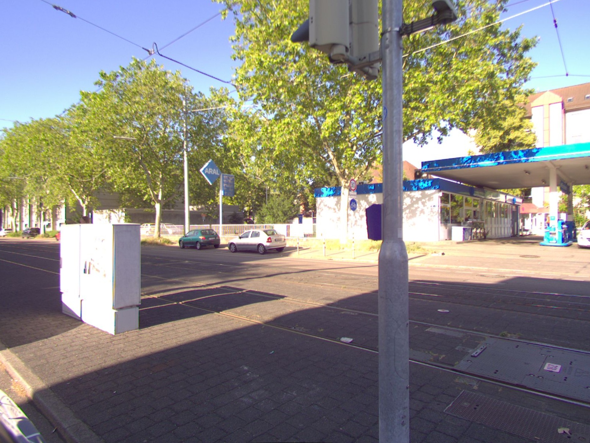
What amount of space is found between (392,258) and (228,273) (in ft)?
29.9

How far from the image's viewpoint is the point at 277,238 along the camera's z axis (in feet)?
69.8

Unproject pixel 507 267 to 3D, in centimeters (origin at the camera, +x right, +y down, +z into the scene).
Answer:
(781, 164, 1355)

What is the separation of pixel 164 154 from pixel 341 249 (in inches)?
805

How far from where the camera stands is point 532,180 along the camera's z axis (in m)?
28.1

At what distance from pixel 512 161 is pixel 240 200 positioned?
132 ft

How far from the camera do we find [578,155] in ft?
59.2

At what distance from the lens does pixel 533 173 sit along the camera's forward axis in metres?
24.1

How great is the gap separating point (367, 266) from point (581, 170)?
18.1 meters

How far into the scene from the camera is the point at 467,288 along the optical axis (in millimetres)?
7882

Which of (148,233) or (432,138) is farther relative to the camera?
(148,233)

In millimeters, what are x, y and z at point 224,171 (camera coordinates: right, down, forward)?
(-6711, -4600, 35111)

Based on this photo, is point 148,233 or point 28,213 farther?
point 28,213

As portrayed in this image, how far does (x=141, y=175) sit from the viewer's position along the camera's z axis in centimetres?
3669

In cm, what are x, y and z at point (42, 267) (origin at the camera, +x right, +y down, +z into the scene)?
(-904, 160, 1318)

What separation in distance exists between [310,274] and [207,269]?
140 inches

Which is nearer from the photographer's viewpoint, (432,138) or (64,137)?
(432,138)

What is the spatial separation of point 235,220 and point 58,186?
23171 millimetres

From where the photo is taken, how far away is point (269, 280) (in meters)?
9.27

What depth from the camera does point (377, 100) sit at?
184 cm

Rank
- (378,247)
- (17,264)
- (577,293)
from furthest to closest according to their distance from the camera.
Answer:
(378,247)
(17,264)
(577,293)

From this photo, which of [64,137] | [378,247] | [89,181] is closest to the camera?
[378,247]

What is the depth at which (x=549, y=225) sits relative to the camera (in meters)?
47.0
